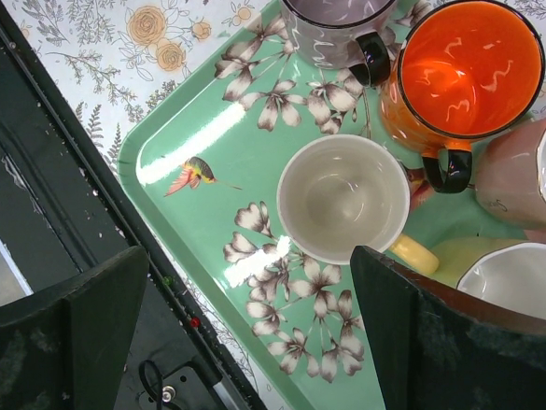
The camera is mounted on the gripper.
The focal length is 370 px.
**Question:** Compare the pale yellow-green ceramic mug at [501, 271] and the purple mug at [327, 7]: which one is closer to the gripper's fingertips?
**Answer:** The pale yellow-green ceramic mug.

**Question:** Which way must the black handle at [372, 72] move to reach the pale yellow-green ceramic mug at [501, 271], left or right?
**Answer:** Right.

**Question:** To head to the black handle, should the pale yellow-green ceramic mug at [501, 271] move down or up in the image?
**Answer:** Up.

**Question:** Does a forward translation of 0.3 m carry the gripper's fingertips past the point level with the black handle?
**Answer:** Yes.

